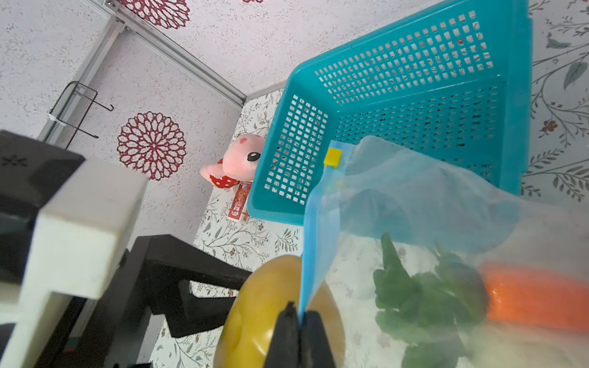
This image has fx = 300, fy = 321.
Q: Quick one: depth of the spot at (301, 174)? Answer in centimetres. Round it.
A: 52 centimetres
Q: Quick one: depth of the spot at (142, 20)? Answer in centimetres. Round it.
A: 74 centimetres
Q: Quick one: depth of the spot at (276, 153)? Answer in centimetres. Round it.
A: 50 centimetres
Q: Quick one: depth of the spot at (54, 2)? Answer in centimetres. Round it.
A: 65 centimetres
